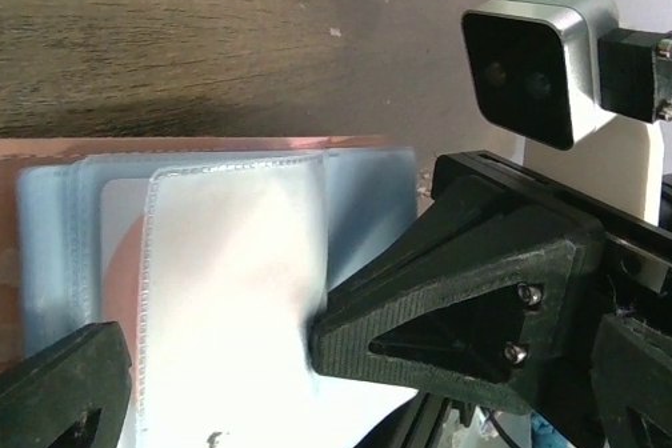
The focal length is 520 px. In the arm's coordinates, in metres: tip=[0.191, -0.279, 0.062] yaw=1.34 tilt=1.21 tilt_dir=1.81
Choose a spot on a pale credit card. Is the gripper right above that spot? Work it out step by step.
Pale credit card: at (232, 291)
Spot straight below the gripper: (206, 329)
Gap right in the picture ≈ 0.007 m
Gap up in the picture ≈ 0.007 m
Picture right, in the arm's axes = (cos(yaw), sin(yaw)) = (cos(1.34), sin(1.34)) = (0.229, 0.973)
Picture up, in the arm's axes = (-sin(yaw), cos(yaw)) = (-0.973, 0.229)
Move = gap right * picture right + gap up * picture up = 0.007 * (0.229, 0.973) + 0.007 * (-0.973, 0.229) = (-0.005, 0.008) m
Goal = tip + move = (0.191, -0.279) + (-0.005, 0.008) = (0.186, -0.271) m
Distance to move = sqrt((-0.005)^2 + 0.008^2) = 0.009 m
Lined up (within 0.02 m)? 0.009 < 0.02, so yes
